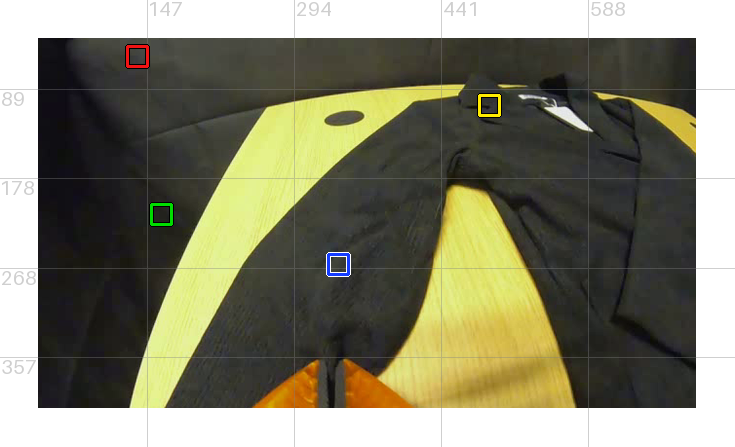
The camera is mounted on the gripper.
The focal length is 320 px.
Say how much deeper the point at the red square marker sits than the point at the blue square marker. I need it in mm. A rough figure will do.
Around 211 mm.

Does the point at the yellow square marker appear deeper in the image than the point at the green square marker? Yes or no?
No.

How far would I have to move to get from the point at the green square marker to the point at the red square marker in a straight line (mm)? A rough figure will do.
Around 398 mm.

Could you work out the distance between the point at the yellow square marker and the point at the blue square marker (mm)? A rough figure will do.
Around 331 mm.

